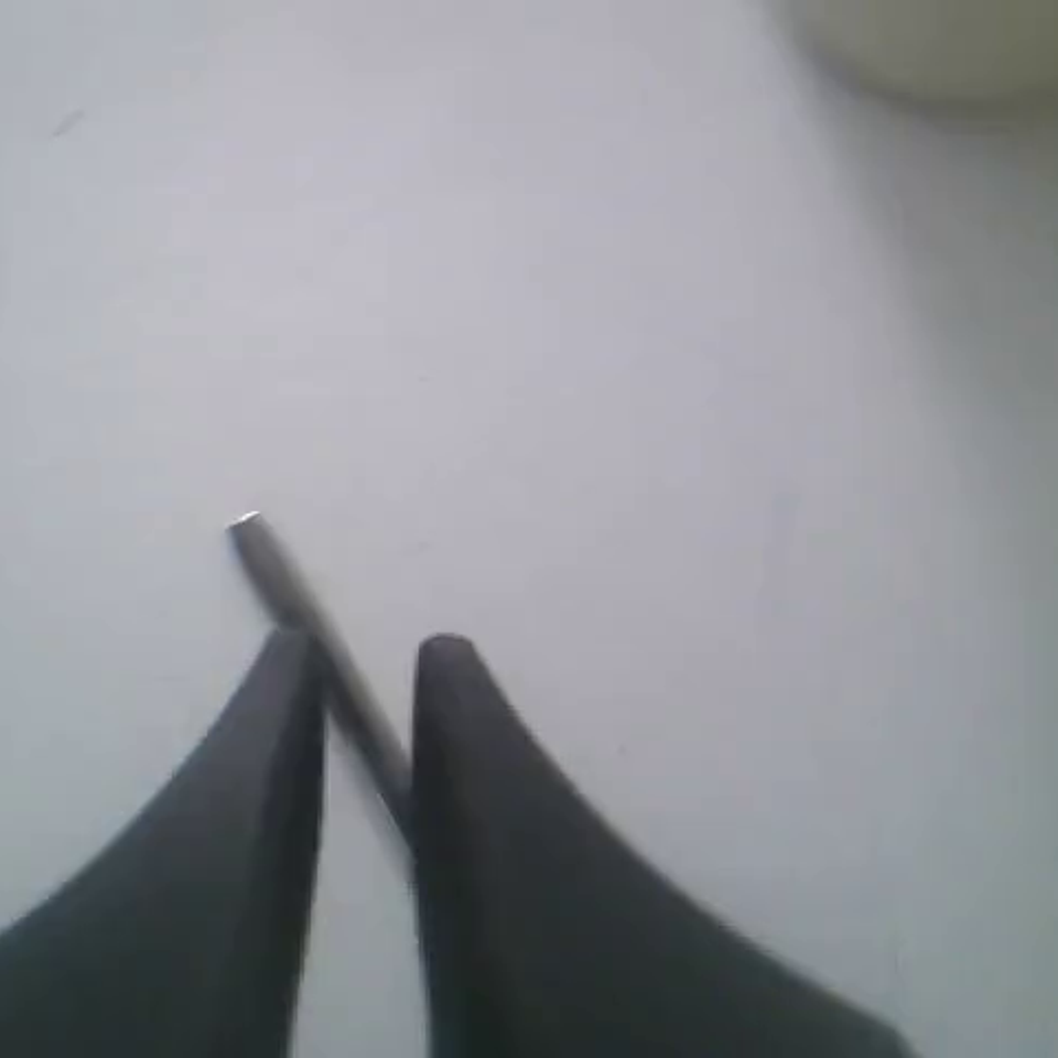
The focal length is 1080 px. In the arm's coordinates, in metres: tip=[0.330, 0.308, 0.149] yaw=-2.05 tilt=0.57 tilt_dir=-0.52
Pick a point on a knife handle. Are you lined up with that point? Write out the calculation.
Knife handle: pixel (278, 571)
Where the gripper would land: (359, 747)
Error right in the picture ≈ -0.021 m
Error up in the picture ≈ 0.043 m
Picture right, in the arm's axes = (cos(yaw), sin(yaw)) = (cos(-2.05), sin(-2.05)) = (-0.461, -0.887)
Picture up, in the arm's axes = (-sin(yaw), cos(yaw)) = (0.887, -0.461)
Move = error right × picture right + error up × picture up = -0.021 × (-0.461, -0.887) + 0.043 × (0.887, -0.461) = (0.048, -0.001) m
New position = tip + move = (0.330, 0.308) + (0.048, -0.001) = (0.378, 0.307) m
Length of the move = √(0.048² + (-0.001)²) = 0.048 m
Lined up (within 0.02 m)? 0.048 ≥ 0.02, so no
